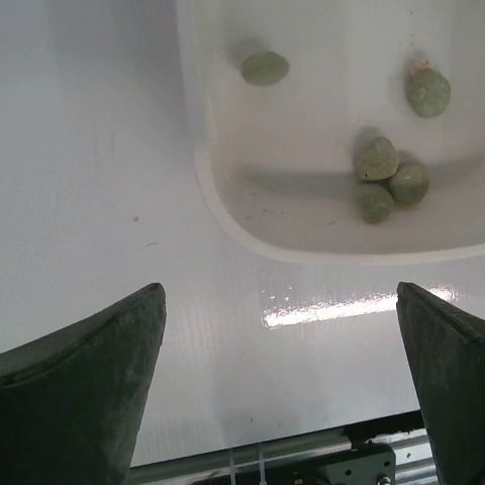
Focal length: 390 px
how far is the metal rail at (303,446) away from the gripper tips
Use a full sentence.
The metal rail at (303,446) is located 10.9 inches from the end effector's fingertips.
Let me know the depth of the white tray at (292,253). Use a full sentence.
The camera depth at the white tray at (292,253) is 9.1 inches.
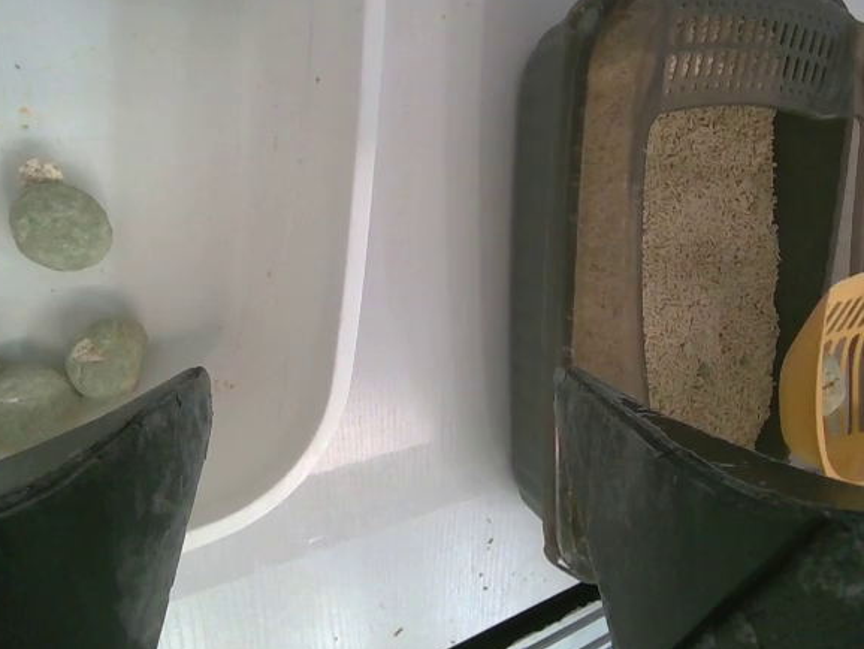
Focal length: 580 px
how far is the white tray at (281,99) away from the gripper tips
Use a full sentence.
The white tray at (281,99) is located 6.4 inches from the end effector's fingertips.
